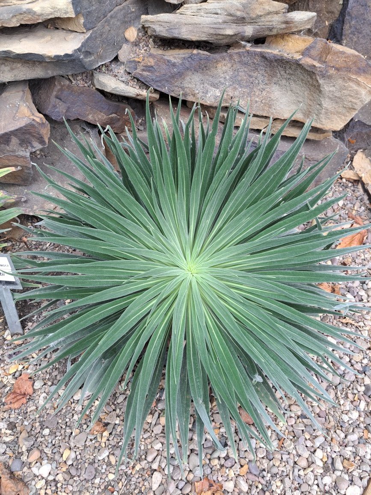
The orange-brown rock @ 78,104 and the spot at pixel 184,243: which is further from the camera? The orange-brown rock @ 78,104.
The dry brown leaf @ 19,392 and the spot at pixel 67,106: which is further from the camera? The spot at pixel 67,106.
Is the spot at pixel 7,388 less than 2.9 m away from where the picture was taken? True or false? True.
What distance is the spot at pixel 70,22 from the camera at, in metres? Approximately 1.29 m.
